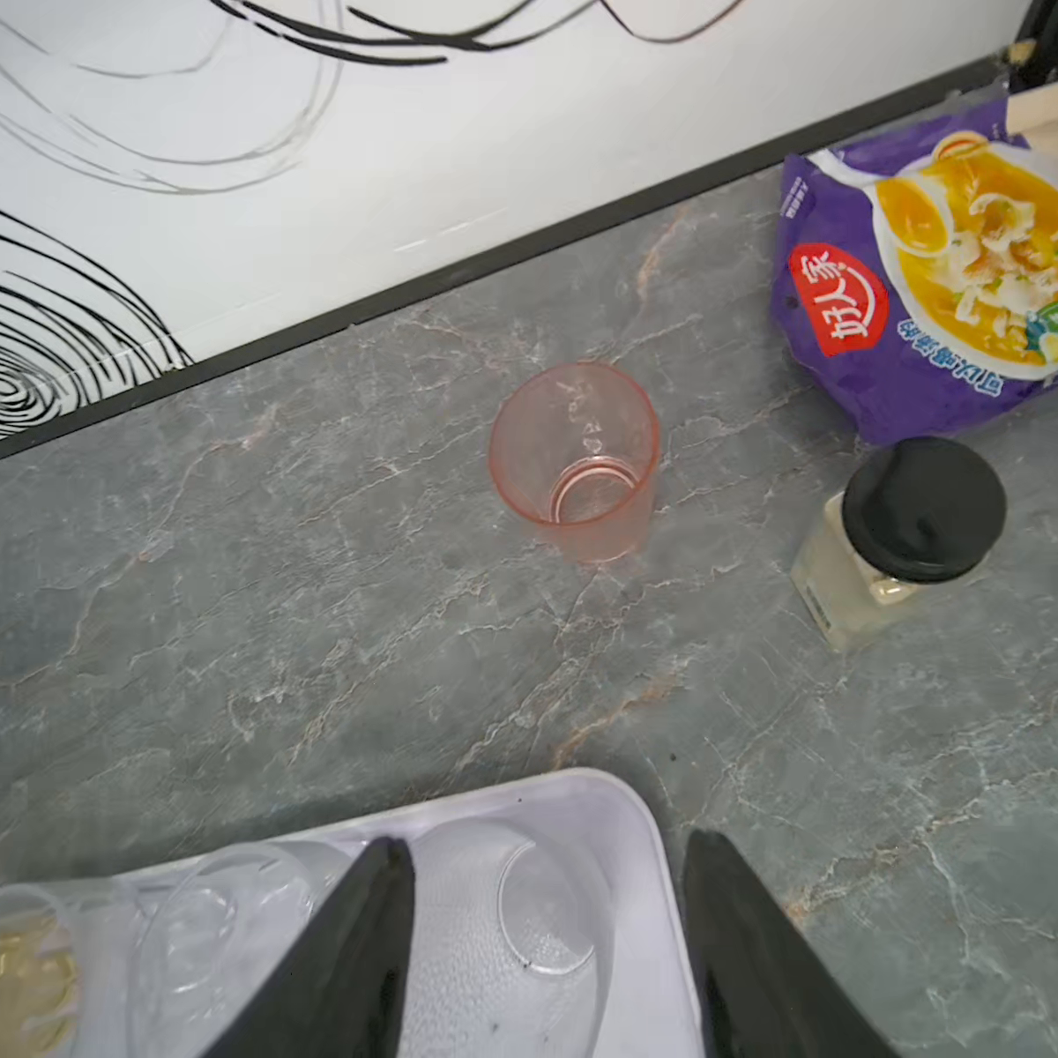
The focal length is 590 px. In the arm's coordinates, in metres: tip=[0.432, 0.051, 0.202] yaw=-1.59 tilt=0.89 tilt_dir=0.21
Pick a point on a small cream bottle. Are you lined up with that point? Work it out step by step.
Small cream bottle: at (899, 540)
Spot straight below the gripper: (650, 815)
Error right in the picture ~ 0.090 m
Error up in the picture ~ 0.076 m
Picture right, in the arm's axes = (cos(yaw), sin(yaw)) = (cos(-1.59), sin(-1.59)) = (-0.019, -1.000)
Picture up, in the arm's axes = (-sin(yaw), cos(yaw)) = (1.000, -0.019)
Move = error right * picture right + error up * picture up = 0.090 * (-0.019, -1.000) + 0.076 * (1.000, -0.019) = (0.074, -0.091) m
New position = tip + move = (0.432, 0.051) + (0.074, -0.091) = (0.506, -0.040) m
Length of the move = sqrt(0.074**2 + (-0.091)**2) = 0.117 m
Lined up (within 0.02 m)? 0.117 >= 0.02, so no
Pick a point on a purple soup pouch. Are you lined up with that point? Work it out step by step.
Purple soup pouch: at (1001, 276)
Spot straight below the gripper: (650, 815)
Error right in the picture ~ 0.189 m
Error up in the picture ~ 0.229 m
Picture right, in the arm's axes = (cos(yaw), sin(yaw)) = (cos(-1.59), sin(-1.59)) = (-0.019, -1.000)
Picture up, in the arm's axes = (-sin(yaw), cos(yaw)) = (1.000, -0.019)
Move = error right * picture right + error up * picture up = 0.189 * (-0.019, -1.000) + 0.229 * (1.000, -0.019) = (0.225, -0.193) m
New position = tip + move = (0.432, 0.051) + (0.225, -0.193) = (0.657, -0.142) m
Length of the move = sqrt(0.225**2 + (-0.193)**2) = 0.296 m
Lined up (within 0.02 m)? 0.296 >= 0.02, so no
